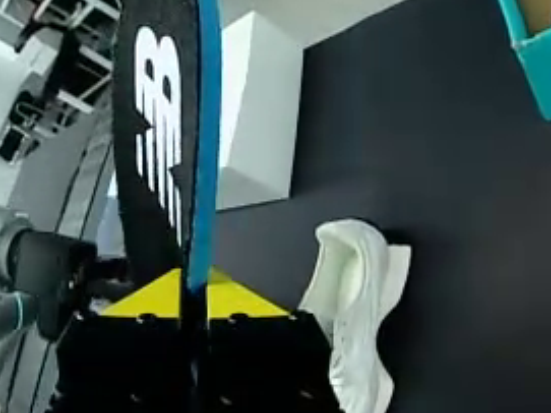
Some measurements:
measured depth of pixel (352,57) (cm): 69.5
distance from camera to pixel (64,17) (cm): 407.2
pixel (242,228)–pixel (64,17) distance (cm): 459.2
